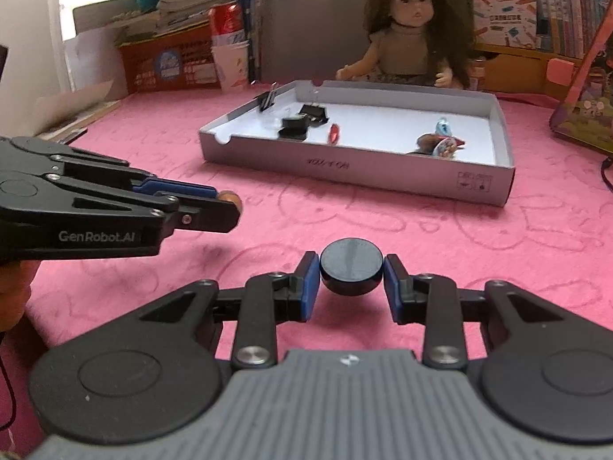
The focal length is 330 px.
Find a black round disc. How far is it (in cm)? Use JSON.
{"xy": [352, 267], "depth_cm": 13.3}
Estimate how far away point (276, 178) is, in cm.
29.7
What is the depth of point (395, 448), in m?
0.035
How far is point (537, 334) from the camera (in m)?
0.057
